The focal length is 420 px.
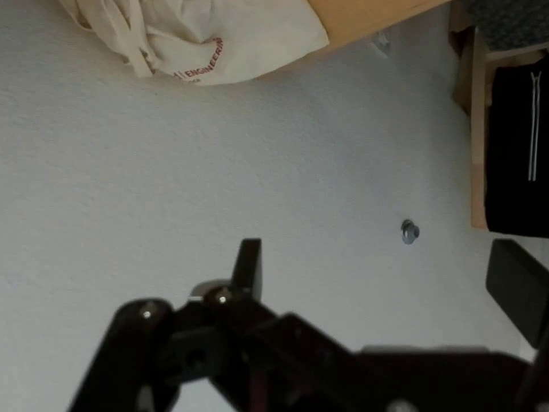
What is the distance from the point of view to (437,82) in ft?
3.827

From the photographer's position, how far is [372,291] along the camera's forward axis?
3.106 ft

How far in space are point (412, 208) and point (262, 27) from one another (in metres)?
0.681

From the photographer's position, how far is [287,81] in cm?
79.4

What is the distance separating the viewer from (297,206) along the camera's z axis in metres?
0.802

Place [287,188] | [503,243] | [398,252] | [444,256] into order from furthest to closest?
[444,256] > [398,252] > [287,188] > [503,243]

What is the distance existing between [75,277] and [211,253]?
0.200m

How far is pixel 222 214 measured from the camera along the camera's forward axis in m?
0.689

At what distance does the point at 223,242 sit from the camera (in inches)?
27.13

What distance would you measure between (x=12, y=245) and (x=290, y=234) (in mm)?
439

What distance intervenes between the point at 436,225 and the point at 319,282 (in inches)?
18.86

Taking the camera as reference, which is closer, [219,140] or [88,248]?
[88,248]

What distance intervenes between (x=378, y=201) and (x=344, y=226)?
139 millimetres

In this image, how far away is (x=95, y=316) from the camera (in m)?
0.558

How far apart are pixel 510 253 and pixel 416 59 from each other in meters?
1.078

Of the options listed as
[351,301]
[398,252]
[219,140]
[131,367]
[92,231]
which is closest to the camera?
[131,367]

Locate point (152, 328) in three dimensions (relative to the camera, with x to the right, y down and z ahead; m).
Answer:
(-0.029, 0.029, 0.102)

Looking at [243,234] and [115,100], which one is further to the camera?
[243,234]

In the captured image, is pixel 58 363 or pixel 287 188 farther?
pixel 287 188

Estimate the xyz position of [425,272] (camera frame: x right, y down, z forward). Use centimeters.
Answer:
(40.4, 17.6, 110.1)

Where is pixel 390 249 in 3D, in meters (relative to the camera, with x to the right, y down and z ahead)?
(0.282, 0.105, 1.002)

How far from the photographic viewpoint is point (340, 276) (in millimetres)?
877

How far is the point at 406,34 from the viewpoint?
106.7cm
